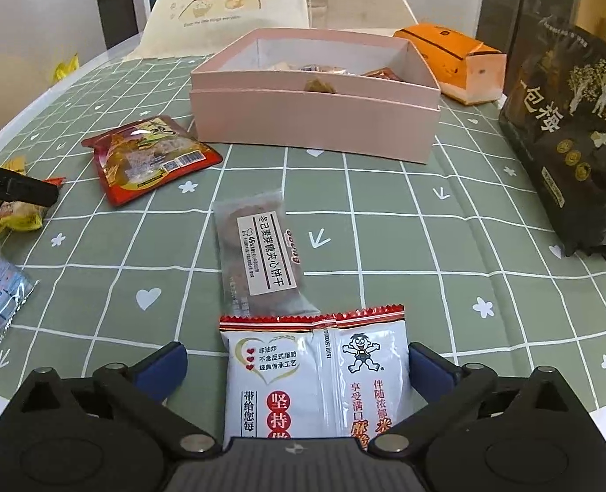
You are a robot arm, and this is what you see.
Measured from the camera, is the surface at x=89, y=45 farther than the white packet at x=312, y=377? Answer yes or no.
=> Yes
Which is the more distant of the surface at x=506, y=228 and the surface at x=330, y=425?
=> The surface at x=506, y=228
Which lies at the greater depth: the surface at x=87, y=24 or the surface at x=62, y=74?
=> The surface at x=87, y=24
